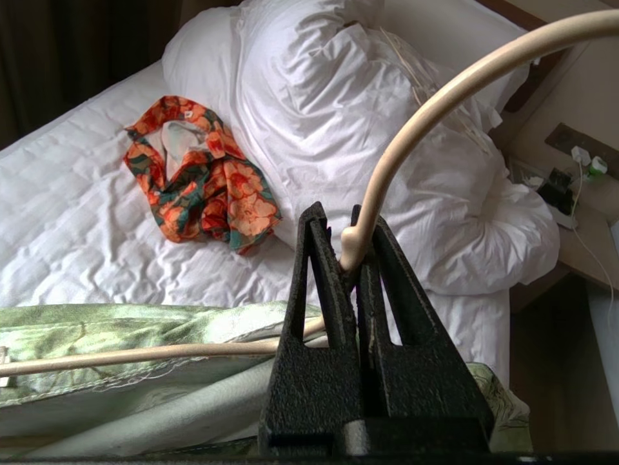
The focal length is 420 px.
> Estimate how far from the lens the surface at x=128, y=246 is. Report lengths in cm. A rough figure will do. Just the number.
81
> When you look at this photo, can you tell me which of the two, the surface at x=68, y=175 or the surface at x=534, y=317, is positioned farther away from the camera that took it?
surface at x=534, y=317
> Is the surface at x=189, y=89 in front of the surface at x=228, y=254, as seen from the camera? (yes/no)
no
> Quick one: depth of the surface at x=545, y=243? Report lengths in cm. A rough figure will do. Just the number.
107
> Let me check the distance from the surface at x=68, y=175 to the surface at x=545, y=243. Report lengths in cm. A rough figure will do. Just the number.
114
